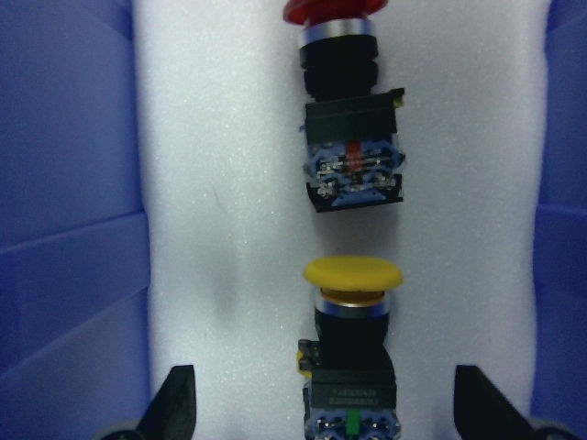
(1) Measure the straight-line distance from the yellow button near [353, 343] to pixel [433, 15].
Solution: 13.8 cm
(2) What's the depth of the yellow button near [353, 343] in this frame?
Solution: 16.3 cm
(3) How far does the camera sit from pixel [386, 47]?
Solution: 17.8 cm
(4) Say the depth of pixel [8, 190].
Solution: 10.6 cm
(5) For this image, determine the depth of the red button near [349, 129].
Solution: 15.1 cm
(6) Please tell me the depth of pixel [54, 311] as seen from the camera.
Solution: 12.2 cm
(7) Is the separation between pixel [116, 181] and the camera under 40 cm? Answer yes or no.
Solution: yes
